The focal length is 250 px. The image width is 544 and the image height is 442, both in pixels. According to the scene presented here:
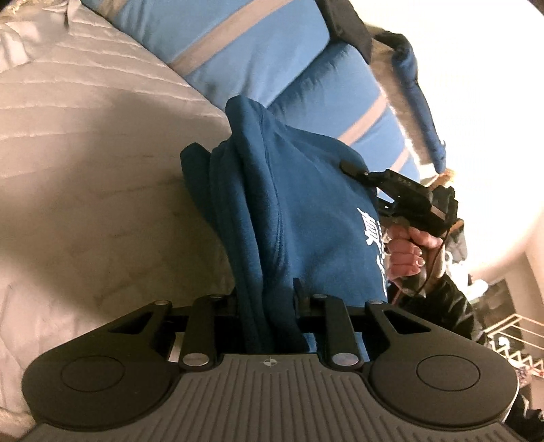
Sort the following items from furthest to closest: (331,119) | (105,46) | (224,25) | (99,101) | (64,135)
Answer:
(331,119)
(224,25)
(105,46)
(99,101)
(64,135)

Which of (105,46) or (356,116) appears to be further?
(356,116)

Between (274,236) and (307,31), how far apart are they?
0.483 metres

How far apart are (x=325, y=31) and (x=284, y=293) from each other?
1.820ft

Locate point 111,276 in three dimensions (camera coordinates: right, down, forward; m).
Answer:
(-0.128, 0.041, 0.170)

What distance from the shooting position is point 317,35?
1.343 feet

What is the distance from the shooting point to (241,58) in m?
0.375

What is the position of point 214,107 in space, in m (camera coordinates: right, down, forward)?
(-0.109, -0.228, 0.442)

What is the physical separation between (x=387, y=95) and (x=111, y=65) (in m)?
0.706

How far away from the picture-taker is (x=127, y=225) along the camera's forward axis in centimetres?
20.4

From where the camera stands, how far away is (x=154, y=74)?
327mm

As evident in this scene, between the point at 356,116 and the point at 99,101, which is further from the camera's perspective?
the point at 356,116

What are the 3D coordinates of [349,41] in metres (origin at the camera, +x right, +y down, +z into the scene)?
(0.178, -0.416, 0.437)

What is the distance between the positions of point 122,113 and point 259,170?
237mm

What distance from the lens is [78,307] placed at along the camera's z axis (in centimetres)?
13.5

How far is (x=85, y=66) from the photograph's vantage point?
208 millimetres

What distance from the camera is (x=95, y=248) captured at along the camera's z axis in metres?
0.167

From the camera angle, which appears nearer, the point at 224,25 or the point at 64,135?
the point at 64,135

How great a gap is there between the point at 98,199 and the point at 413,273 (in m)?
0.394

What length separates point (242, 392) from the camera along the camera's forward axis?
48 millimetres

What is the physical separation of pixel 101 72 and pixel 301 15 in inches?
14.60

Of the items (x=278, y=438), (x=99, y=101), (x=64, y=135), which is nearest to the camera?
(x=278, y=438)

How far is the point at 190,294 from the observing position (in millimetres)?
229
